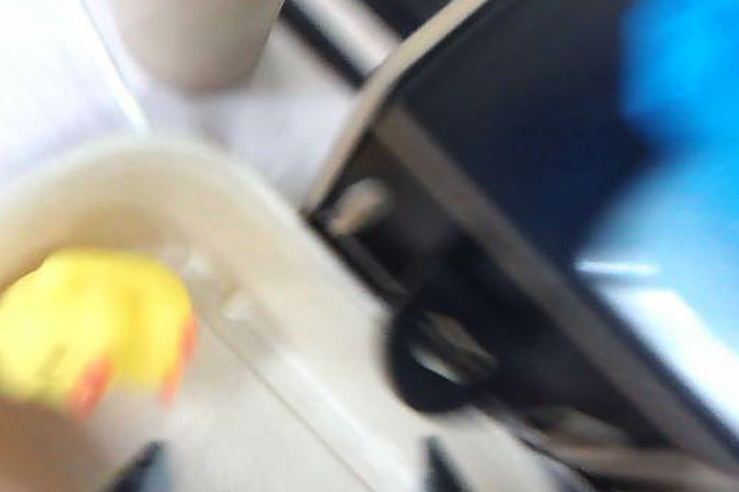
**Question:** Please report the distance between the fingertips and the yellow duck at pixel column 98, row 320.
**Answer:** roughly 98 millimeters

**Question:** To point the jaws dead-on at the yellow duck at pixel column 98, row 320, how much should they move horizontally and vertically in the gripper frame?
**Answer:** left: 62 millimeters / down: 37 millimeters

